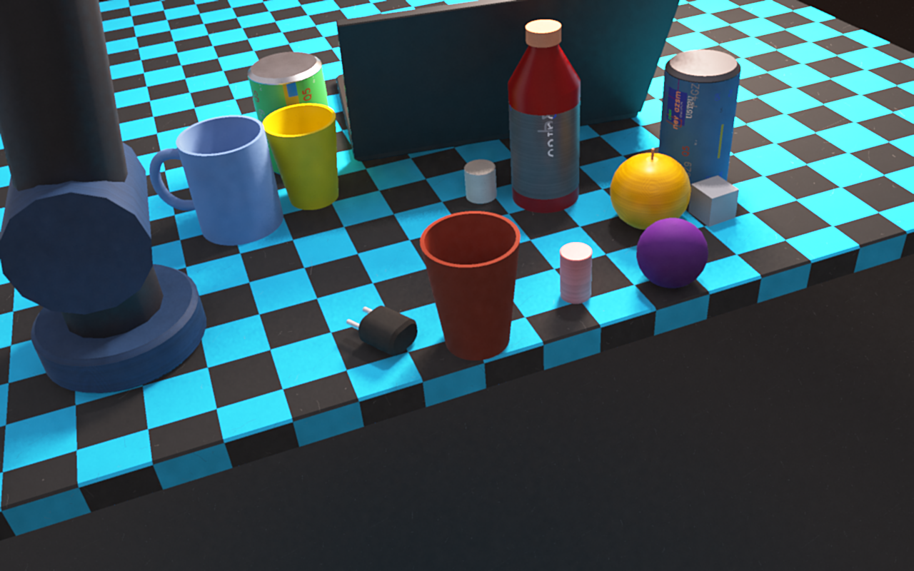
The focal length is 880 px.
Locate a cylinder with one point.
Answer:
(575, 273)

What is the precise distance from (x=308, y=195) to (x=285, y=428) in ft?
0.948

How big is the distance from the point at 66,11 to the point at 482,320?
337 millimetres

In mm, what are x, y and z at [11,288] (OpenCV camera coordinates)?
(-400, 3, 791)

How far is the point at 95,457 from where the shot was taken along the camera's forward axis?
616 mm

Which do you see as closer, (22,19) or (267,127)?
(22,19)

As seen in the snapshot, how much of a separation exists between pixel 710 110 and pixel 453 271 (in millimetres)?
314

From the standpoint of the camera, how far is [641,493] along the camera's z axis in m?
1.607

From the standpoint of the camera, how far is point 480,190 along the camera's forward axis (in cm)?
84.0

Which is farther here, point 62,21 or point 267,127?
point 267,127

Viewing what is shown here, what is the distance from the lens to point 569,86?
0.763 m

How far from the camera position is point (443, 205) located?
85.3cm

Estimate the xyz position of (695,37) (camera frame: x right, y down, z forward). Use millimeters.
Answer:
(309, -322, 1140)

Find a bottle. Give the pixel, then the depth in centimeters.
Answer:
[544, 123], 77.3 centimeters

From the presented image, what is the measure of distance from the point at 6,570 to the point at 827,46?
5.158 feet

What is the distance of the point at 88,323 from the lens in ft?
2.162

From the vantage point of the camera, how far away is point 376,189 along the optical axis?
886 millimetres

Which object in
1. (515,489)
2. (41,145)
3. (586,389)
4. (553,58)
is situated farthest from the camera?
(586,389)

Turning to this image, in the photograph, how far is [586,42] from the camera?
84.1 cm
